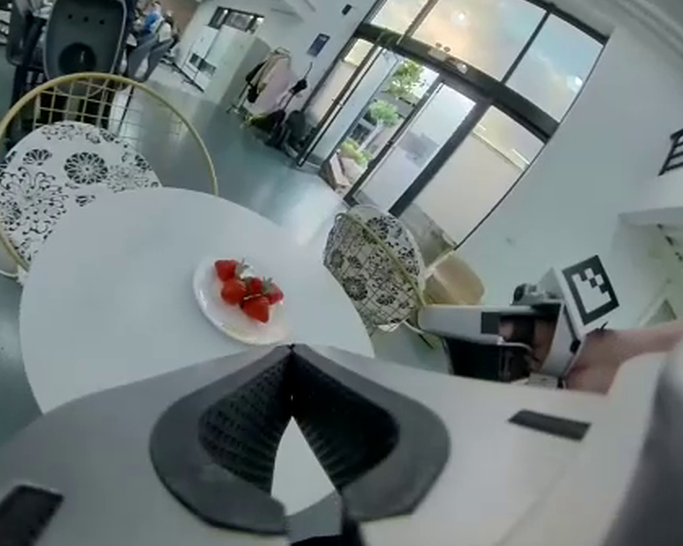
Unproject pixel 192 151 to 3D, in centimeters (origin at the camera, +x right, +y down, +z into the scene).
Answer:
(-147.5, -120.4, 198.0)

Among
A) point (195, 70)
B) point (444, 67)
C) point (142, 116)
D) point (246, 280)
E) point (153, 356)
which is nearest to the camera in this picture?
point (153, 356)

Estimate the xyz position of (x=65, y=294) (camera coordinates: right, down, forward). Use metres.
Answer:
(-0.248, 0.034, 0.144)

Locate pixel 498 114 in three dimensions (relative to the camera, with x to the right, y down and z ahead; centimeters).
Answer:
(226.3, -202.1, 279.0)

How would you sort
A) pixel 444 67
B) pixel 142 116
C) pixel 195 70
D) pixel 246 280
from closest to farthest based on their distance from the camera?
pixel 246 280, pixel 142 116, pixel 444 67, pixel 195 70

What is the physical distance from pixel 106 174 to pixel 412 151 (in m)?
3.745

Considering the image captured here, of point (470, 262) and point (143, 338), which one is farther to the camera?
point (470, 262)

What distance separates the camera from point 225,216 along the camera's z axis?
40.8 cm

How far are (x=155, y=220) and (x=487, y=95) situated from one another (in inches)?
161.08

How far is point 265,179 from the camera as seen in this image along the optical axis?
270.1 cm

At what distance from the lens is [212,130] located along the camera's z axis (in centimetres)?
261.3

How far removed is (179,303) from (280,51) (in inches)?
190.54

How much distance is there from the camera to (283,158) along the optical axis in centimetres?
356.6

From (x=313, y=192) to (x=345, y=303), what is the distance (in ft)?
10.142

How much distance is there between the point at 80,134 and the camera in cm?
29.6

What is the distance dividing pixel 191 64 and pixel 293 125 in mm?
2820

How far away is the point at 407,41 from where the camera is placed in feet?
9.433

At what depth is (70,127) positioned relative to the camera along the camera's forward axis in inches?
10.56

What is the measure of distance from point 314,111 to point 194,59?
2.932 metres

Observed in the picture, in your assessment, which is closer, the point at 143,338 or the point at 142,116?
the point at 143,338

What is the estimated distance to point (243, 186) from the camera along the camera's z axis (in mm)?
2286

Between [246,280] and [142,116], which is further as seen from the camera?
[142,116]

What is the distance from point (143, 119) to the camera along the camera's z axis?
5.534 ft
